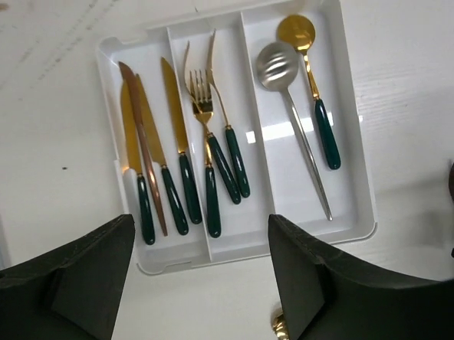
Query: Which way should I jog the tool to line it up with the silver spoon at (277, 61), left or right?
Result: right
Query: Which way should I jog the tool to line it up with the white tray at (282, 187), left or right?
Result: right
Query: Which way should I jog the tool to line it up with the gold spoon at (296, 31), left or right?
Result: right
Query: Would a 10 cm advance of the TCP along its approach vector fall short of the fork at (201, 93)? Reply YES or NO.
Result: YES
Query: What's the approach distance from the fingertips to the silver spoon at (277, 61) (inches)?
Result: 9.1
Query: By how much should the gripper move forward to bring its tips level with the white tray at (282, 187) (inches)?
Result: 5.6
